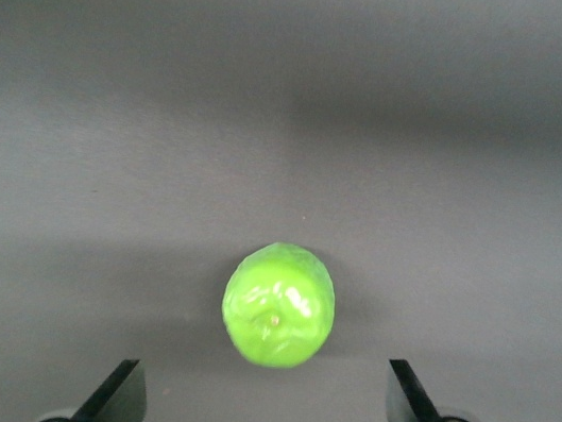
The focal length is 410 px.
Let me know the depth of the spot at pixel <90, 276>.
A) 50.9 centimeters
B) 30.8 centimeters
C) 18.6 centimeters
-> B
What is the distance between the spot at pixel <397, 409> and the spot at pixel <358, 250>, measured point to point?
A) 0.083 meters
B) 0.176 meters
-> B
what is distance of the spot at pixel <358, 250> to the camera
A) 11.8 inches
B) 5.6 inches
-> A
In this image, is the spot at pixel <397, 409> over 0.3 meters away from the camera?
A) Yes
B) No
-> B
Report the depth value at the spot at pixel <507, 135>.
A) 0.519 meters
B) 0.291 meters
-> B
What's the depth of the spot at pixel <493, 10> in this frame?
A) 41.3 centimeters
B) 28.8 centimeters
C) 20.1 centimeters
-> B
